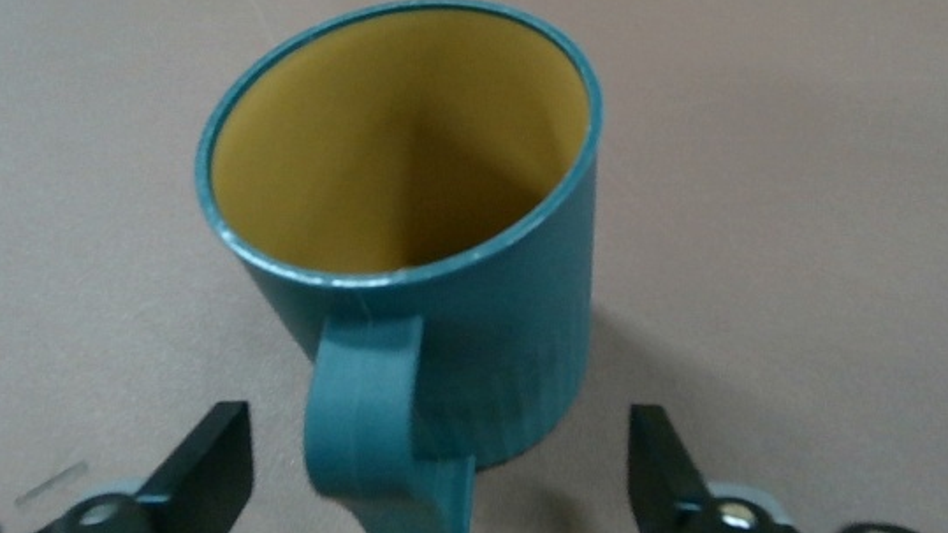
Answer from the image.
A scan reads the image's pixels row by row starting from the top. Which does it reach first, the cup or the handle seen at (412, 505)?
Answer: the cup
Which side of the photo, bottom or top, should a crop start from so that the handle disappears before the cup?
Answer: bottom
